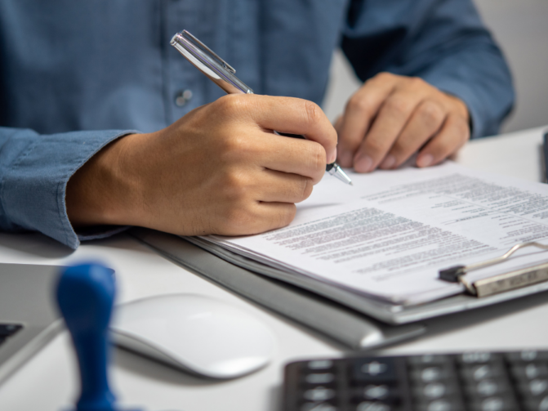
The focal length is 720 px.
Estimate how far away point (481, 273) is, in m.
0.357
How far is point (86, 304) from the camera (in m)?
0.239
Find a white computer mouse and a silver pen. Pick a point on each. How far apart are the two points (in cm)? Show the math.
White computer mouse: at (195, 334), depth ≈ 32.5 cm
Silver pen: at (228, 78), depth ≈ 46.8 cm
Gap in the image plane ≈ 13.6 cm
Depth gap = 46.8 − 32.5 = 14.3 cm
Total distance = √(gap in the image plane² + depth gap²) = √(13.6² + 14.3²) = 19.7 cm
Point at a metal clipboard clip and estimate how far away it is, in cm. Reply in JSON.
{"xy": [542, 268], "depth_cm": 35.7}
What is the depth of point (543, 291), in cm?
37.0
